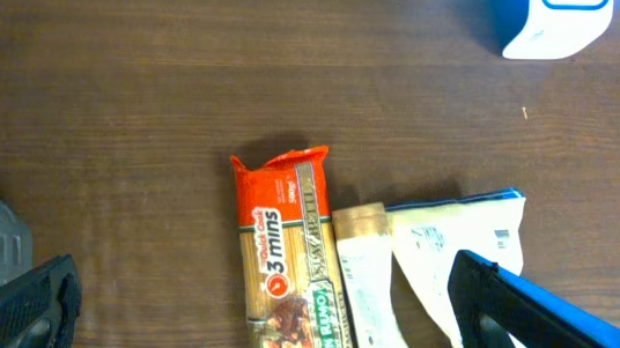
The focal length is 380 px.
(1) To center the gripper on the orange pasta packet at pixel x=295, y=302, go left or right?
Solution: right
(2) The orange pasta packet at pixel x=295, y=302 relative to the end effector axis, up/down, as seen from the wrist camera? (Unit: mm)
Solution: 186 millimeters down
(3) The orange pasta packet at pixel x=295, y=302: still ahead of the fingertips after they advance 200 millimeters in the direction they face?
Solution: no
